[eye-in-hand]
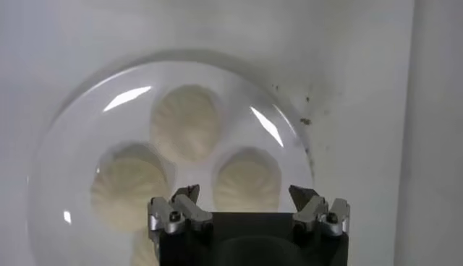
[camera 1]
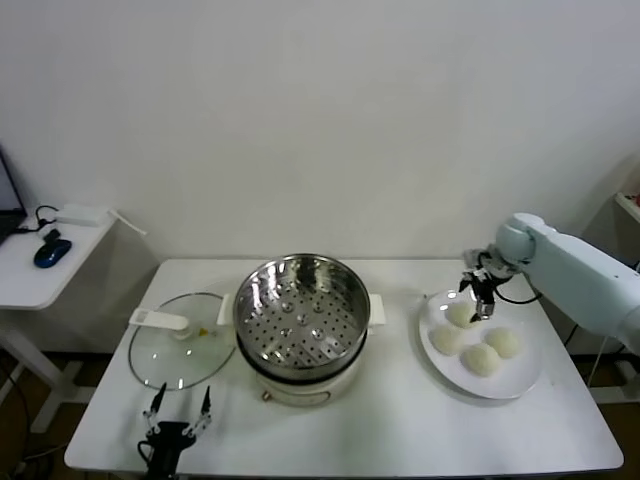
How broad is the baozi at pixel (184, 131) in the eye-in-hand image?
0.081 m
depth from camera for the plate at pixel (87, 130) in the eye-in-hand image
0.258 m
